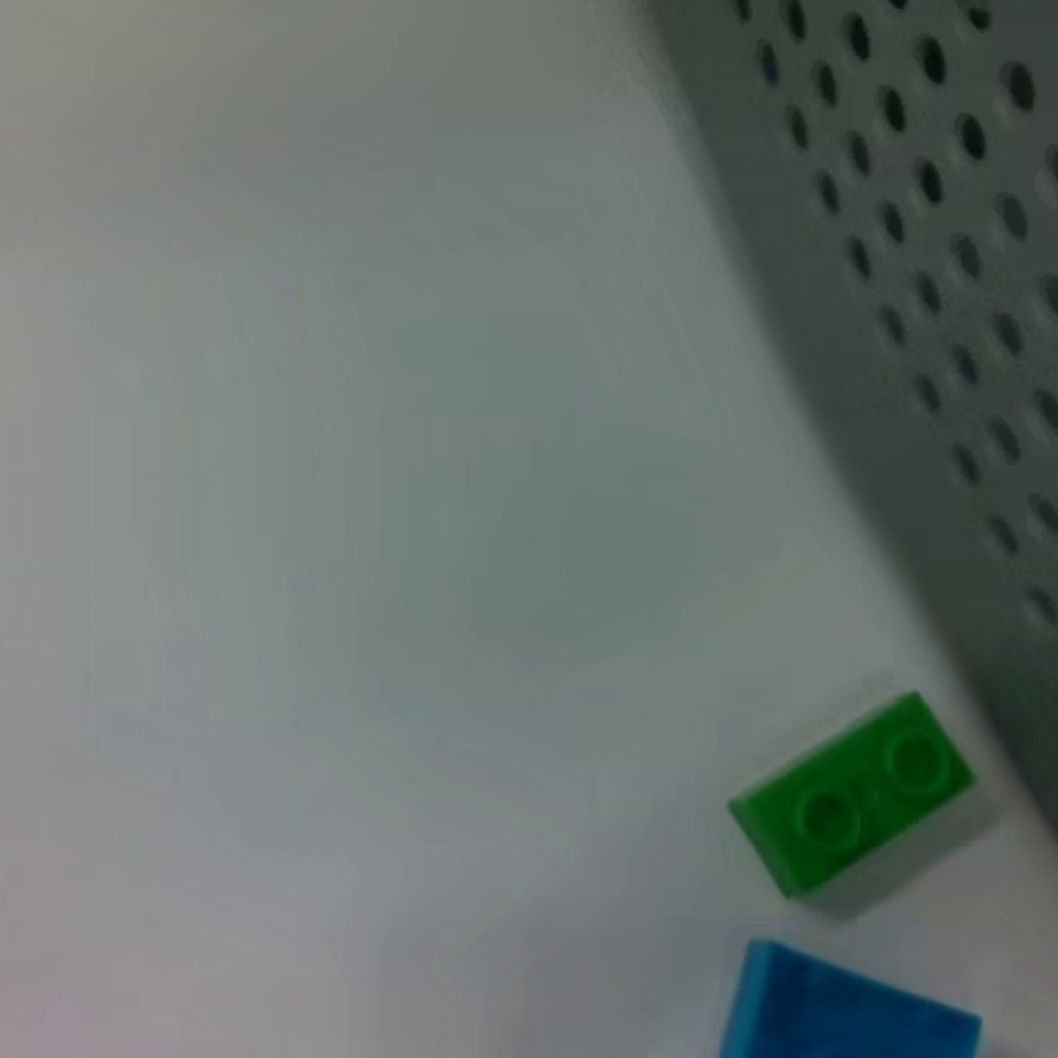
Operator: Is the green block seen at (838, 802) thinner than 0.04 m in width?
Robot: yes
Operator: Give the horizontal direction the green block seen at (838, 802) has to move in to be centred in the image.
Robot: left
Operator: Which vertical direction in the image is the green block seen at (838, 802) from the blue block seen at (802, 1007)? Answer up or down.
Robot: up
